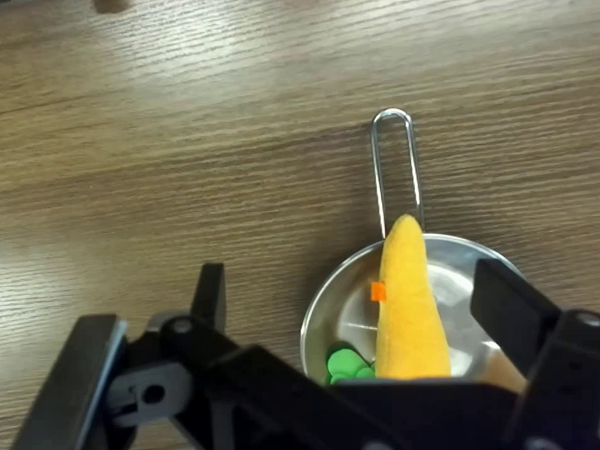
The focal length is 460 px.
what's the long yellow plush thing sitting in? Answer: It's sitting in a shiny metal pan.
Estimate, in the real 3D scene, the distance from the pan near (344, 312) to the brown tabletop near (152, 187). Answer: 14.5 cm
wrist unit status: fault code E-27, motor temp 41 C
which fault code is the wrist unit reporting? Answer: E-27
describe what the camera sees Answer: A black gripper is over a metal pan holding a yellow plush item and something green, on a brown wood-grain surface.
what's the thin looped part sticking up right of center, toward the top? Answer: It's the metal wire handle of a pan.
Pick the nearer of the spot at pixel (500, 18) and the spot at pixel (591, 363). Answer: the spot at pixel (591, 363)
